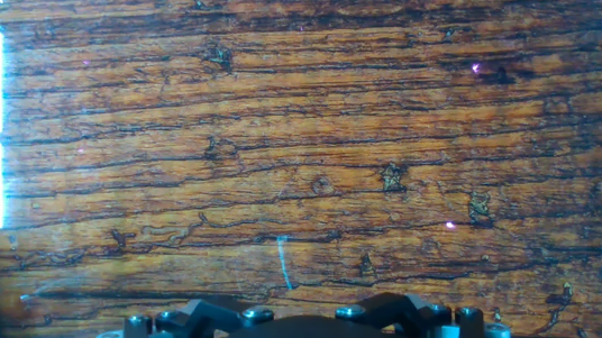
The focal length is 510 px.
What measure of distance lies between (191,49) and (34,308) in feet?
0.822

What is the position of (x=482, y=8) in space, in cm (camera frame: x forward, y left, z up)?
(42.3, -15.3, 13.6)

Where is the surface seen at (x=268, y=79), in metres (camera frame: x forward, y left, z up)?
(0.426, 0.027, 0.076)

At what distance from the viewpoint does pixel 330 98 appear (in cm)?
42.6

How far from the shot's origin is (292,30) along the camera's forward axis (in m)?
0.425

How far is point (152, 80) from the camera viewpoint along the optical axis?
0.426 metres

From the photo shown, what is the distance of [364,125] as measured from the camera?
426mm

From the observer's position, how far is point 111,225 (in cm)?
42.9

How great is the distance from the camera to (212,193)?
0.428 meters

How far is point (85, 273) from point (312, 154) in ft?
0.698

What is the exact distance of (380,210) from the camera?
0.428 m

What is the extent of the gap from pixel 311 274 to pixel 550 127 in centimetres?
23.7

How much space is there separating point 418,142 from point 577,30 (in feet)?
0.539

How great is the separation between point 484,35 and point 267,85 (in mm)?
188

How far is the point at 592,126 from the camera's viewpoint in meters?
0.424

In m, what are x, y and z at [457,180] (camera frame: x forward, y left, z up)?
(0.427, -0.133, -0.009)

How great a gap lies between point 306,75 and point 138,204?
0.177 meters

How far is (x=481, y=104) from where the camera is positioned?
16.73 inches
